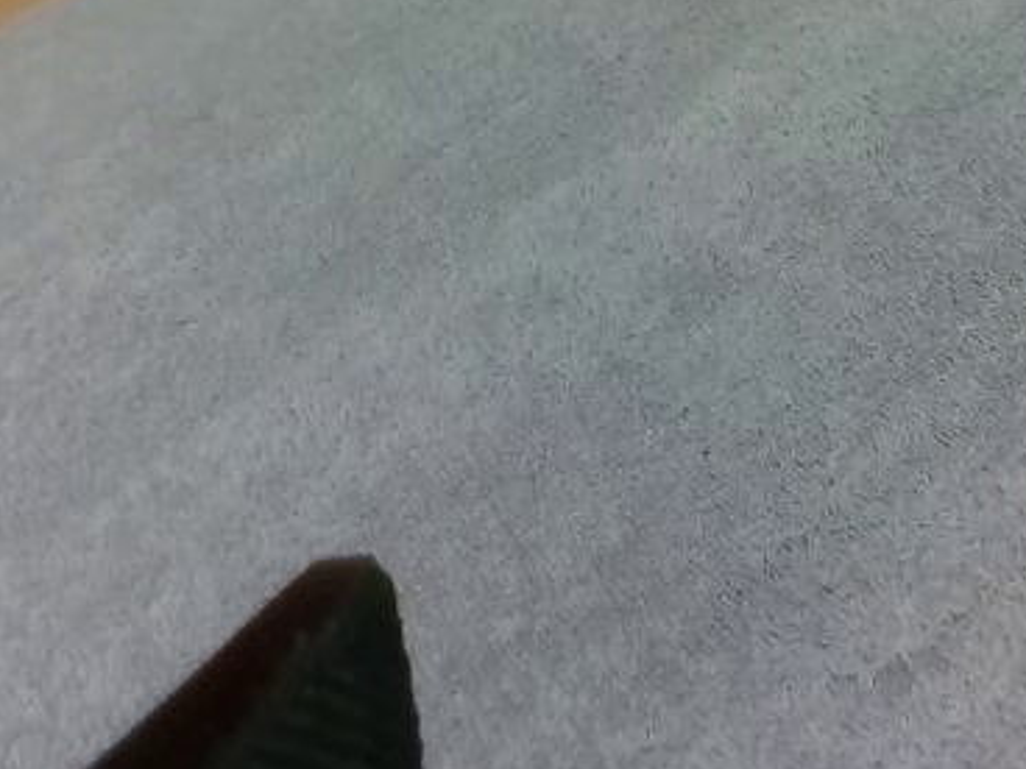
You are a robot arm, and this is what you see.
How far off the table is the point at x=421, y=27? approx. 0 millimeters
